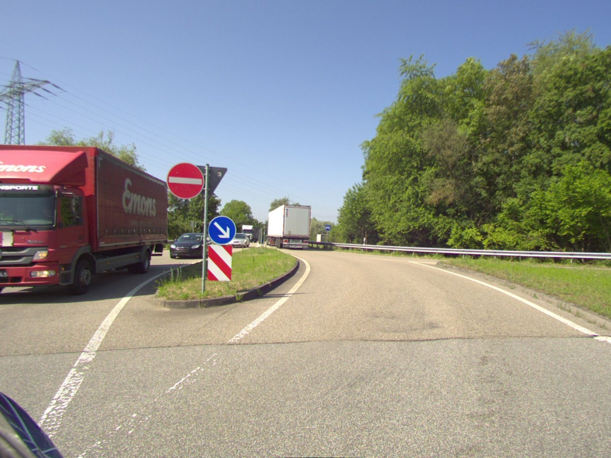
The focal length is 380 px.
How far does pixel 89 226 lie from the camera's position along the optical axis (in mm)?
9961

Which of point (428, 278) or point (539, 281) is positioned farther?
point (428, 278)

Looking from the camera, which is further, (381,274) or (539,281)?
(381,274)

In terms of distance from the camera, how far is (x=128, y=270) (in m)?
14.1

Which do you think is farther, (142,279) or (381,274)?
(381,274)

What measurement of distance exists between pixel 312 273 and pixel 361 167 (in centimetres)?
3537

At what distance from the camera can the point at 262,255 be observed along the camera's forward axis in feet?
76.0

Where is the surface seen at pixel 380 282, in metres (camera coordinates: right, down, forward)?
(2.31, 1.59, 11.63)

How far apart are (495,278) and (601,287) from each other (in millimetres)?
2742

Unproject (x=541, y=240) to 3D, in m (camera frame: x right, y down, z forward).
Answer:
(18.29, 0.89, 28.76)

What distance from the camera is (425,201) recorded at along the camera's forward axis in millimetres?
34280

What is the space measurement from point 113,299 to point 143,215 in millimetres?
5584

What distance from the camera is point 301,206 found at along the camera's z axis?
111 ft

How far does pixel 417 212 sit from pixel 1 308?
29497mm

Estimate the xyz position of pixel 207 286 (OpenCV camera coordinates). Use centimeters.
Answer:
(-248, 141, 978)

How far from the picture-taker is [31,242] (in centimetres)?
834

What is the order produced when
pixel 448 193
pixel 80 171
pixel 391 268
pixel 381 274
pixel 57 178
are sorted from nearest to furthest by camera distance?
pixel 57 178 → pixel 80 171 → pixel 381 274 → pixel 391 268 → pixel 448 193

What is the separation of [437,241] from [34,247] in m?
33.7

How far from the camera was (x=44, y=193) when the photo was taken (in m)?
8.52

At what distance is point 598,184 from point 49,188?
27.9 m

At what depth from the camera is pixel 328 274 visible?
13913 millimetres

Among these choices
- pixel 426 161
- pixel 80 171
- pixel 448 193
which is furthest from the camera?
pixel 426 161

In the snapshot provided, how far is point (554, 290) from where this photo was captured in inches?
340
